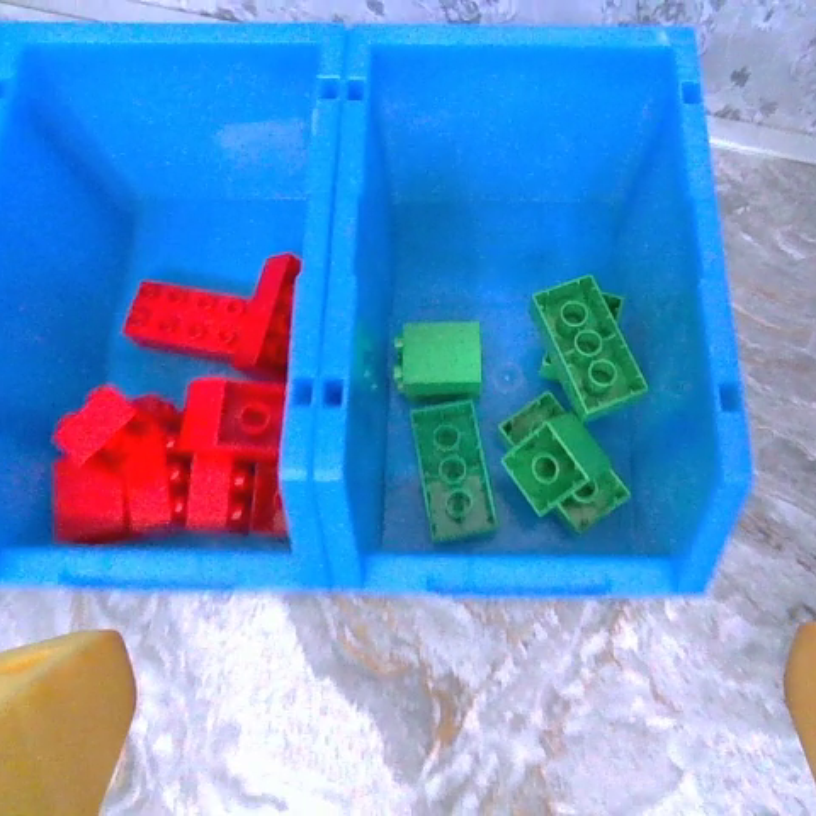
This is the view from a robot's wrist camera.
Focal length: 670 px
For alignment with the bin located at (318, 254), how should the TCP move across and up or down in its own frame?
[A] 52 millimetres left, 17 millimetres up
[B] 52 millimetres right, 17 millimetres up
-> A
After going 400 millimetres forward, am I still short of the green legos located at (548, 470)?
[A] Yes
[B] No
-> B
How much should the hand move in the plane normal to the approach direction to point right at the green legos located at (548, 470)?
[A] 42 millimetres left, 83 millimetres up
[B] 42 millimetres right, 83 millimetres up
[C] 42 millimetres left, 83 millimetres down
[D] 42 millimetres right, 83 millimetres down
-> D
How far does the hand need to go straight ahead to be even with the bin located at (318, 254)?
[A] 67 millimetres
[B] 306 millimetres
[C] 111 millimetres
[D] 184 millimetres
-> D
